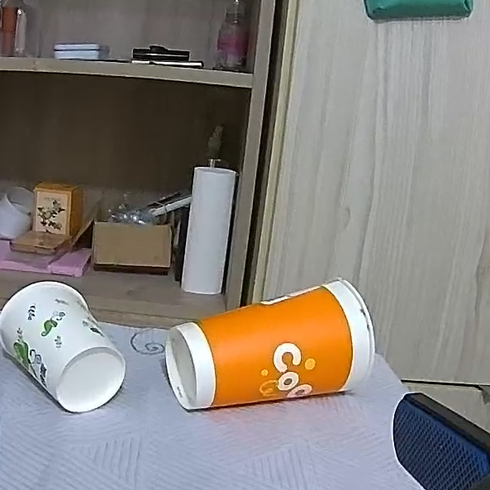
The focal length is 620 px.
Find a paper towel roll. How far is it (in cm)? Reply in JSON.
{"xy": [211, 183], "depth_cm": 83.4}
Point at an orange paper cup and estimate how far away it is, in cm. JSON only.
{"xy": [304, 344], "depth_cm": 41.9}
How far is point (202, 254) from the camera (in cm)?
86.7
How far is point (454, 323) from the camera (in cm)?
75.2
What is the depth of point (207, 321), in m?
0.421
